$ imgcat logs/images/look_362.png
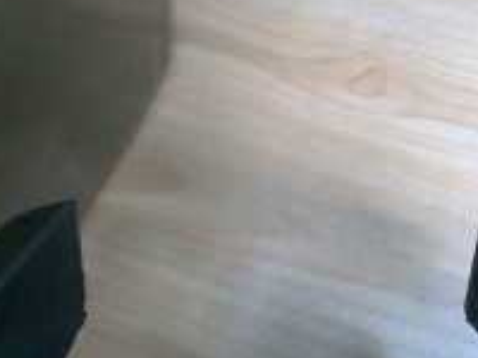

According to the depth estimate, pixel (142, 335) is 0.124 metres from the camera.
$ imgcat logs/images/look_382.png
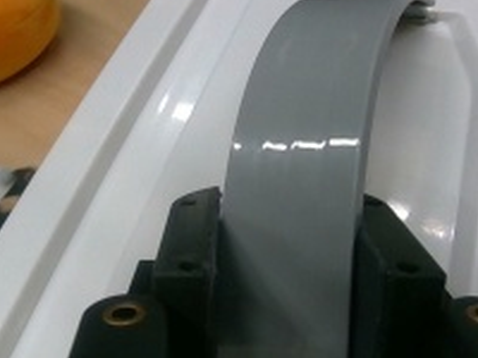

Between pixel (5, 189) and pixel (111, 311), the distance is 0.159 metres.
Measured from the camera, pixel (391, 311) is 0.073 metres away.
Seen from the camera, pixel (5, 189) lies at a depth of 0.208 metres.
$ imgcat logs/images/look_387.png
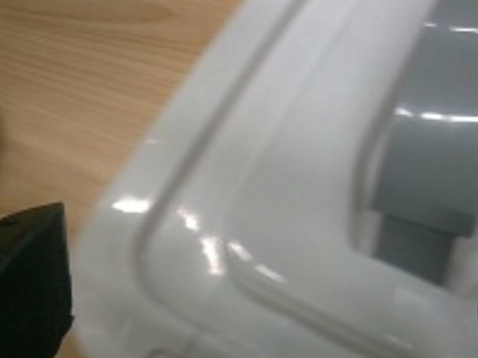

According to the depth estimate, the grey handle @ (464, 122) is 0.118 metres from the camera.
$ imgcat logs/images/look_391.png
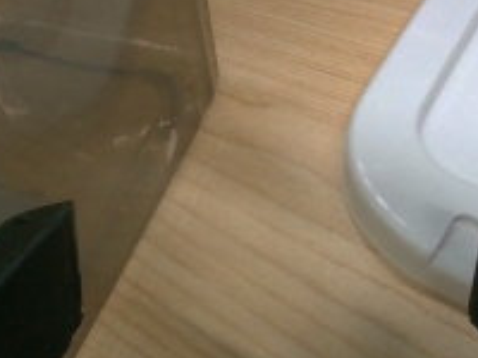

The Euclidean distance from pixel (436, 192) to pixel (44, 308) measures 0.094 metres.
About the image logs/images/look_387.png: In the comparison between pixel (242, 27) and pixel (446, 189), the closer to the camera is pixel (446, 189).
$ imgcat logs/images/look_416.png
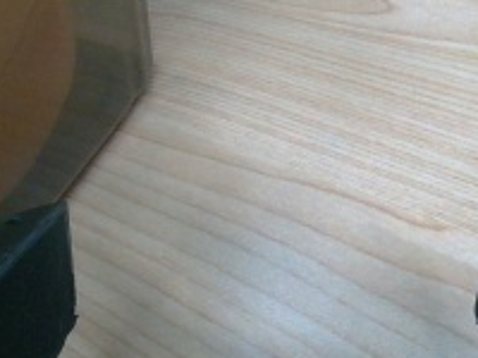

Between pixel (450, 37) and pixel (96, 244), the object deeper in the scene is pixel (450, 37).
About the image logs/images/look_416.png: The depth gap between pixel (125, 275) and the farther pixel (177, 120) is 0.037 metres.
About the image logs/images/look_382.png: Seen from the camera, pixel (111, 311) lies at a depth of 0.069 metres.
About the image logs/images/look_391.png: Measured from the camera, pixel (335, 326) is 0.126 metres away.
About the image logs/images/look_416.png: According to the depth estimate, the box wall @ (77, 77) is 0.147 metres from the camera.
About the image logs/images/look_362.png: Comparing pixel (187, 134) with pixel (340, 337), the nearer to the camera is pixel (340, 337).
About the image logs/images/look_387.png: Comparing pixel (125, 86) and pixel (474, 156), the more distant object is pixel (125, 86).
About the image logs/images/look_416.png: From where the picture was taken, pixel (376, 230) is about 0.146 metres away.
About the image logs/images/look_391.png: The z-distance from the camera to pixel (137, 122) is 0.172 metres.
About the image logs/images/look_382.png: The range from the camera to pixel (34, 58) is 0.412 metres.
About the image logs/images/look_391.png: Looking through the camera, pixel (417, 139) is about 0.136 metres away.
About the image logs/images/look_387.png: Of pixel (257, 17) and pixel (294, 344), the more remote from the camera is pixel (257, 17).
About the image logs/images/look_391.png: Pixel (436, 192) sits 0.127 metres from the camera.
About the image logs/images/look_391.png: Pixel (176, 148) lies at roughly 0.164 metres from the camera.
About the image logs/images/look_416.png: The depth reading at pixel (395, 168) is 0.160 metres.
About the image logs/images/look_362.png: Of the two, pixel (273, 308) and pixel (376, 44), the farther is pixel (376, 44).
